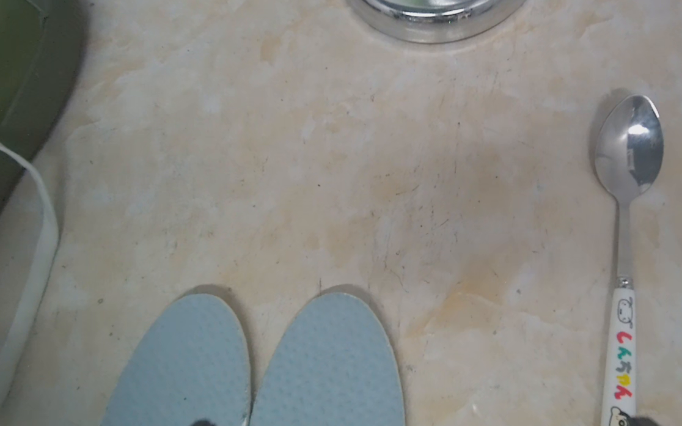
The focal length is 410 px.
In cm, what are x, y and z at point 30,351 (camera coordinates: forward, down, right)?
(29.0, 7.5, -17.8)

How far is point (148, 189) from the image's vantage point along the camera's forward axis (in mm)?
292

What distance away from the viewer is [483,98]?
24.0 cm

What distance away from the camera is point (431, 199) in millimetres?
238

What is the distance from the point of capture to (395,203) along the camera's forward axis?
24.4 cm

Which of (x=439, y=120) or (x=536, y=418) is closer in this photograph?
(x=536, y=418)

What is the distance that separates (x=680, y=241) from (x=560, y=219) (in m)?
0.065

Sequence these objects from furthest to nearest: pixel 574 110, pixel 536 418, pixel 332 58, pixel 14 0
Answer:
pixel 14 0
pixel 332 58
pixel 574 110
pixel 536 418

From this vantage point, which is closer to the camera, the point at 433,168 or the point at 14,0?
the point at 433,168

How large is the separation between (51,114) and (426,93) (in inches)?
9.84

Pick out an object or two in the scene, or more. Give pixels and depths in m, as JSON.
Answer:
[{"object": "spoon", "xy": [625, 247], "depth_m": 0.199}]

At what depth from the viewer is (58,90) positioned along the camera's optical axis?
31.6 centimetres

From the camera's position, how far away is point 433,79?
0.252 meters

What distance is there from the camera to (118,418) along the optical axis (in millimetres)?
265

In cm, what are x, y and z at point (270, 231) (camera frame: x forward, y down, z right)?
(26.3, 1.0, -3.9)

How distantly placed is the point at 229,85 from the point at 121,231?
0.108m

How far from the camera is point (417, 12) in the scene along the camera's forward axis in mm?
245

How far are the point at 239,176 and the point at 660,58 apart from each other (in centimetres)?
27.0
